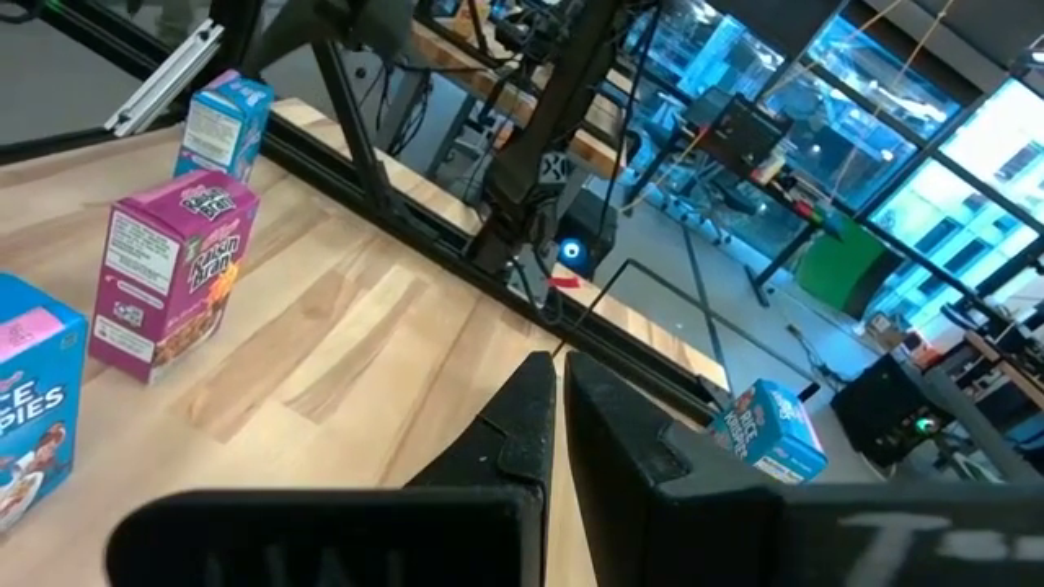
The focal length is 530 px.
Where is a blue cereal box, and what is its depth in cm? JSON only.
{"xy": [762, 429], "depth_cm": 39.7}
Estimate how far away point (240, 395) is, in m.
0.368
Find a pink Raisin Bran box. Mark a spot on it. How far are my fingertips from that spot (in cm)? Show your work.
Where the fingertips would meet: pixel (571, 380), depth ≈ 10.9 cm
Pink Raisin Bran box: pixel (180, 225), depth ≈ 28.6 cm
Forward = object depth - fingertip depth = 28.6 - 10.9 = 17.7 cm
Right of the fingertips ≈ -19.5 cm
Down from the fingertips ≈ -5.3 cm
Total distance = √(forward² + right² + down²) = √(17.7² + (-19.5)² + (-5.3)²) = 26.9 cm
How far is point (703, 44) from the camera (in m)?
3.650
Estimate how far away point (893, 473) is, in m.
2.935
